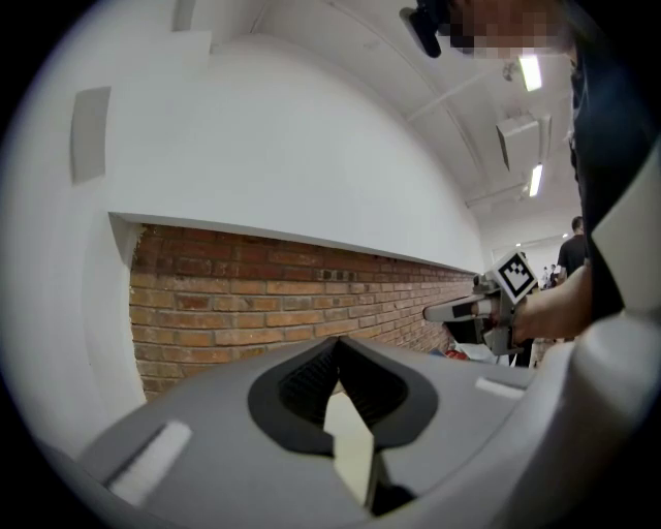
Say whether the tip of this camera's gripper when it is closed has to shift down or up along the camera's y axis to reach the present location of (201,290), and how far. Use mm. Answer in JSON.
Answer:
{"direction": "down", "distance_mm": 37}

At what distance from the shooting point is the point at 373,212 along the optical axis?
26.14 inches

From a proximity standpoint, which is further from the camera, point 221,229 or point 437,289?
point 437,289

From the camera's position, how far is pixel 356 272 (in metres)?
0.77

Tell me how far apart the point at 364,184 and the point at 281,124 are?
42.7 centimetres

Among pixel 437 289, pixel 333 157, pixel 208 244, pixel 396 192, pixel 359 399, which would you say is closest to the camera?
pixel 359 399

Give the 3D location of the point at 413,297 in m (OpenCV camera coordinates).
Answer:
(0.589, 0.248, 1.035)

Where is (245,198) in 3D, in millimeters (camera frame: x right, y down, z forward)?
(-240, -177, 379)

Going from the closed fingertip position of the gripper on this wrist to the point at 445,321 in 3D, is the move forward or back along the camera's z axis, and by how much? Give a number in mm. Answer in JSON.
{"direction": "forward", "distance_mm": 114}

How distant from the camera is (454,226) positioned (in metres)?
1.48

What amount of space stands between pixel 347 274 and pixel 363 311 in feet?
0.69

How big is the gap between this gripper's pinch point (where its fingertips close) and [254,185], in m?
0.46

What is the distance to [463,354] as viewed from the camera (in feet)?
3.78

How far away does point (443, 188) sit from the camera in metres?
1.48

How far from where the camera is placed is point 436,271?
1.32 metres

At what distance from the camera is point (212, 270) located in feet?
1.43

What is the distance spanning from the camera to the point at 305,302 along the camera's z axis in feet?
1.98

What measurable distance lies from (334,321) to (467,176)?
10.785ft

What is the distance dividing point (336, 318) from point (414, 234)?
665mm

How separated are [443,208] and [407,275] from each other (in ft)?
3.04

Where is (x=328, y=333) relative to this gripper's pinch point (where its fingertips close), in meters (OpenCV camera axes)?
(-0.022, 0.251, 0.525)

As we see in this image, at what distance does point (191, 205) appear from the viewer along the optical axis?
11.76 inches

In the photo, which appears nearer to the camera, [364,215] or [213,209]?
[213,209]

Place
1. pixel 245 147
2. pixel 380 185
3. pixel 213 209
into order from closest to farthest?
pixel 213 209, pixel 245 147, pixel 380 185

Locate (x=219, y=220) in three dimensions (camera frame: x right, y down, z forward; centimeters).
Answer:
(-28.8, -10.8, 33.9)

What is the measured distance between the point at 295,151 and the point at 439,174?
1.91m

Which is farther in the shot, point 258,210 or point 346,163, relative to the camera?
point 346,163
